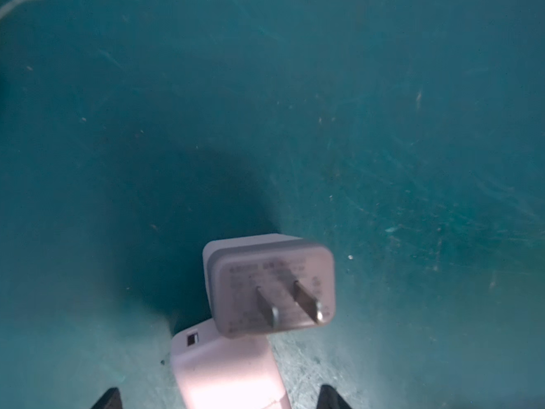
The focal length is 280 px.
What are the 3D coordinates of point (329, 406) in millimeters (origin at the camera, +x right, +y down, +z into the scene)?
(16, 56, 81)

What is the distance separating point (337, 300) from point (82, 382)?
0.12 metres

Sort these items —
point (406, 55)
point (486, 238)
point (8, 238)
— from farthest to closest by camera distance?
point (486, 238) → point (406, 55) → point (8, 238)

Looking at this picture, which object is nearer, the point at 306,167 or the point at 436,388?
the point at 306,167

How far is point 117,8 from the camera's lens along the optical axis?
105mm

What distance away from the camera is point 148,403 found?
0.12 m

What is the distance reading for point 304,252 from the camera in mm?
91

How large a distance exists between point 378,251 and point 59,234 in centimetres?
14.7

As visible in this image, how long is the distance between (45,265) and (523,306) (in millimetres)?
245

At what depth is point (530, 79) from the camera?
166mm

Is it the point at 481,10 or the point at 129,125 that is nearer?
the point at 129,125

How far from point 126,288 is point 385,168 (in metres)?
0.13

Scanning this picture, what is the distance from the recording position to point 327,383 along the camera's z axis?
0.14m

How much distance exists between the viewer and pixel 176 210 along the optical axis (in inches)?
4.56

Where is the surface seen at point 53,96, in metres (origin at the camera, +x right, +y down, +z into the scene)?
(-0.087, -0.040, 0.099)

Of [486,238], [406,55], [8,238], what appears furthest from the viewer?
[486,238]

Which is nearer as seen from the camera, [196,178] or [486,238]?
[196,178]

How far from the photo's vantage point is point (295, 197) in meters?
0.13

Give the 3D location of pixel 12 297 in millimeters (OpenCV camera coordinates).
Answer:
(-109, 36, 96)

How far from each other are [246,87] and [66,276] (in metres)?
0.11

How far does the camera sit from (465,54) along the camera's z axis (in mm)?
154

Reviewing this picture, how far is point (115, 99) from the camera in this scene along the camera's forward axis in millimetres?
106

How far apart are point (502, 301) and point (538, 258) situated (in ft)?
0.09
